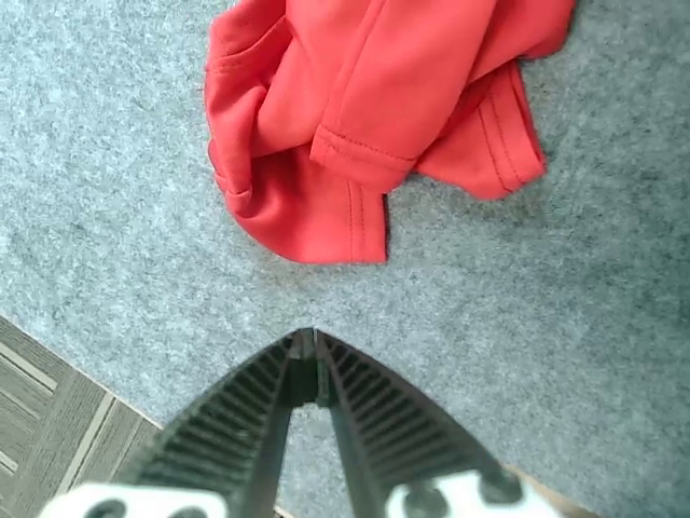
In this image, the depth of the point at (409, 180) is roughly 24.8 cm.
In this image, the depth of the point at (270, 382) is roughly 11.0 cm.
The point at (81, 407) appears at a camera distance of 110.4 cm.
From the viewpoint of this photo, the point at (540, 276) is 23.6 cm away.
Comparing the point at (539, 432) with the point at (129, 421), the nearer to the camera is the point at (539, 432).
